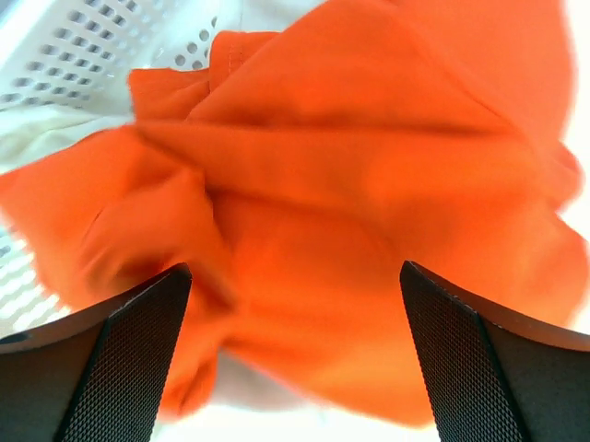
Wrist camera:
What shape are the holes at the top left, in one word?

Oval

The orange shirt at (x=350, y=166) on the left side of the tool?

no

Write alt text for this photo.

Two dark gripper fingers in front of crumpled orange fabric and a white perforated surface.

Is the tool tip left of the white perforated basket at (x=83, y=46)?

no

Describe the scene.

A crumpled piece of bright orange fabric fills most of the view, with some white material beside it. Behind it on the left is a white perforated surface that looks like the side of a basket. Two dark, ridged gripper fingers reach in from the bottom corners.

